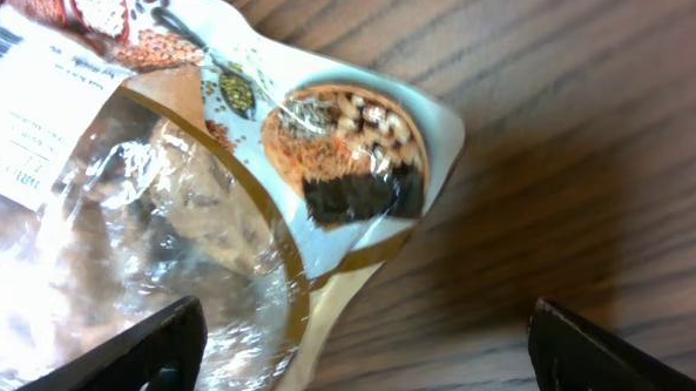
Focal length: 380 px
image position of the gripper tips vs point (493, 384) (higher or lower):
higher
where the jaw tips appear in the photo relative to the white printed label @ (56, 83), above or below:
below
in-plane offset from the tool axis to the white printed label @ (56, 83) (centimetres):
left 8 / up 5
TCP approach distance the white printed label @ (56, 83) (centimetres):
3
